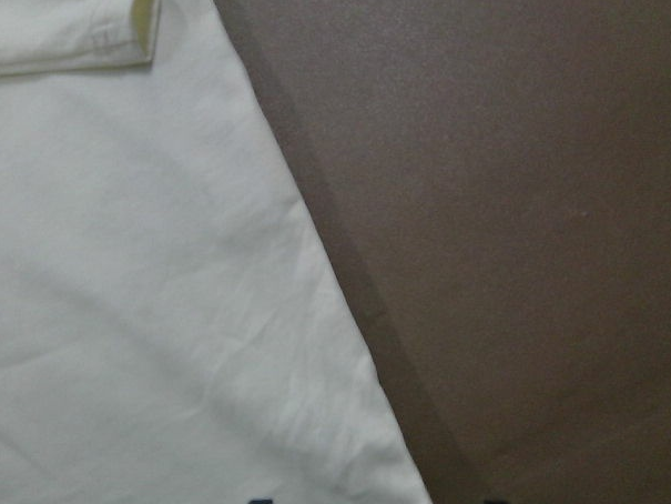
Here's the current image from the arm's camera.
(1) Looking at this photo, what's the depth of the surface at [41, 40]? Answer in cm. Answer in a sentence.
Solution: The estimated depth of the surface at [41, 40] from the camera is 20.8 centimeters.
(2) I'm wondering how far the surface at [440, 483] is from the surface at [158, 210]. Answer in cm. Answer in a sentence.
Solution: The Euclidean distance from the surface at [158, 210] to the surface at [440, 483] measures 13.0 centimeters.
(3) Is the distance from the camera to the surface at [309, 0] smaller than the distance from the camera to the surface at [440, 483]? Return a boolean.
Solution: false
(4) From the camera, how far is the surface at [433, 162]? Answer in cm. Answer in a sentence.
Solution: The image puts the surface at [433, 162] at a depth of 17.0 centimeters.
(5) Could you work out the distance between the surface at [433, 162] and the surface at [309, 0]? Answer in cm. Answer in a sentence.
Solution: From the surface at [433, 162] to the surface at [309, 0] it is 7.9 centimeters.
(6) Measure the surface at [180, 144] to the surface at [41, 40], straight line. Answer in cm. Answer in a sentence.
Solution: From the surface at [180, 144] to the surface at [41, 40] it is 8.1 centimeters.
